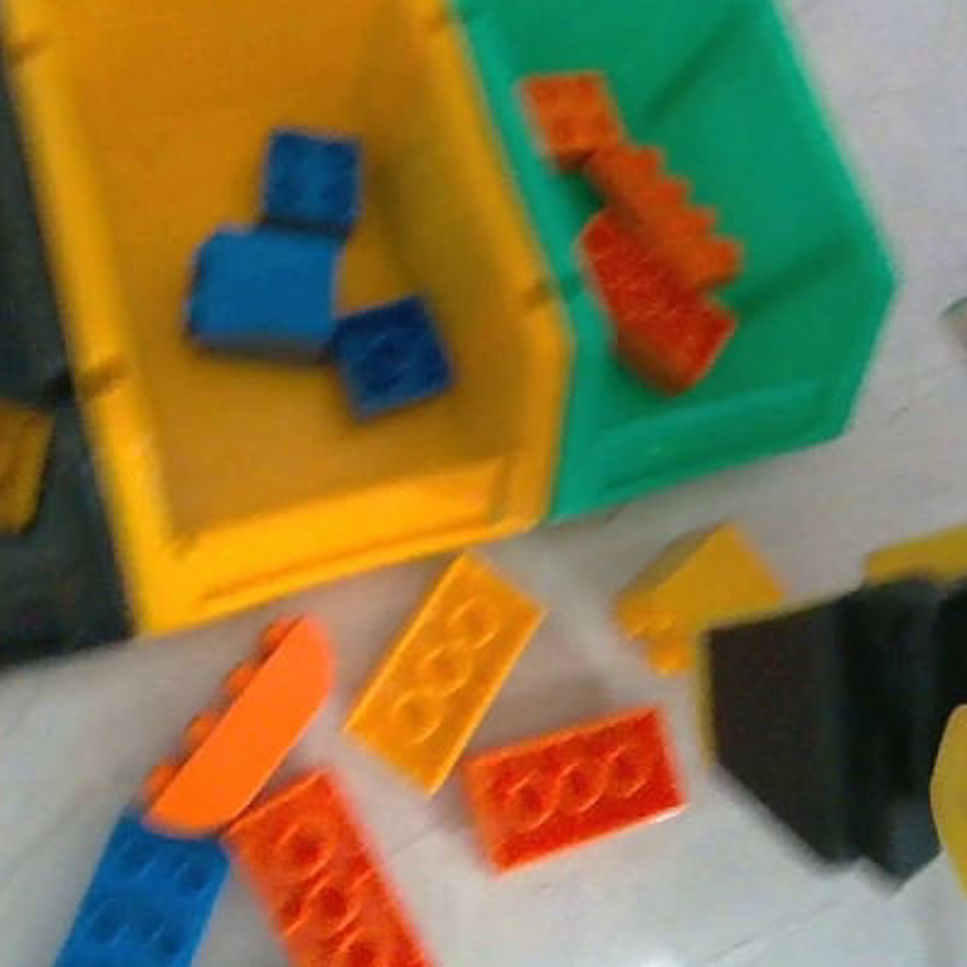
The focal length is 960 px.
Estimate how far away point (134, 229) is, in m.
0.31
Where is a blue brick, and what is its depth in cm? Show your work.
Location: (153, 893)
Opposite edges: (87, 890), (202, 936)
Apparent size = √((202 − 87)² + (936 − 890)²) = 124 px
True size ≈ 3.1 cm
Distance from the camera = focal length × true size ÷ apparent size = 960 × 3.1 ÷ 124 = 24.0 cm
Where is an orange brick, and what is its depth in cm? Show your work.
Location: (299, 847)
Opposite edges: (278, 925), (376, 873)
Apparent size = √((376 − 278)² + (925 − 873)²) = 111 px
True size ≈ 2.8 cm
Distance from the camera = focal length × true size ÷ apparent size = 960 × 2.8 ÷ 111 = 24.2 cm
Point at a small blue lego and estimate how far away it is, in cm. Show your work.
Location: (391, 355)
Opposite edges: (341, 372), (440, 339)
Apparent size = √((440 − 341)² + (372 − 339)²) = 104 px
True size ≈ 3.4 cm
Distance from the camera = focal length × true size ÷ apparent size = 960 × 3.4 ÷ 104 = 31.4 cm
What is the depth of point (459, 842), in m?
0.29
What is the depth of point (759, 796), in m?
0.22
